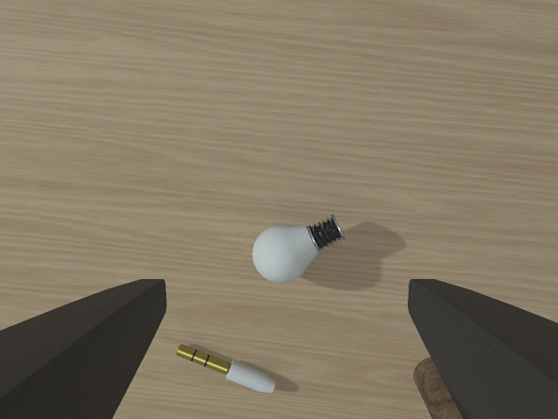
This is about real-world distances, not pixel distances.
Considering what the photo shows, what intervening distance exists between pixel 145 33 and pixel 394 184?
139 mm

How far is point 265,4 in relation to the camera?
180mm

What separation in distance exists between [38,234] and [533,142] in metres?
0.25

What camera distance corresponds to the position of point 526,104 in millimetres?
183

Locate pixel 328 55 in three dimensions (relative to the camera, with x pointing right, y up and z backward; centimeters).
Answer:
(2.3, 7.2, -18.3)

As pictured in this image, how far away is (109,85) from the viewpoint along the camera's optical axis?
0.19 m

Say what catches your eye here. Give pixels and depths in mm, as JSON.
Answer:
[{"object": "plug", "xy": [231, 370], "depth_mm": 207}, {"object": "bulb", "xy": [292, 248], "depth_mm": 176}, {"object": "cylinder", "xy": [440, 401], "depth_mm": 181}]

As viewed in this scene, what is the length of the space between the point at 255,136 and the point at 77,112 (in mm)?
88

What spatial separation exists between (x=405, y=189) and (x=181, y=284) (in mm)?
125

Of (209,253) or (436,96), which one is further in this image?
(209,253)

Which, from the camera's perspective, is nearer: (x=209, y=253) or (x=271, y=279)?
(x=271, y=279)

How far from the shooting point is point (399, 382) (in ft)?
0.70

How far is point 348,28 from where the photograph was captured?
18.1 cm

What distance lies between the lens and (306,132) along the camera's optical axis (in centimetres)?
19.1

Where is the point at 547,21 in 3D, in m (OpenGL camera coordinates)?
(0.121, 0.085, -0.176)

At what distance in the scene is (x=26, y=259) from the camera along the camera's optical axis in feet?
0.69

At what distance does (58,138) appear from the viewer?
0.20 metres
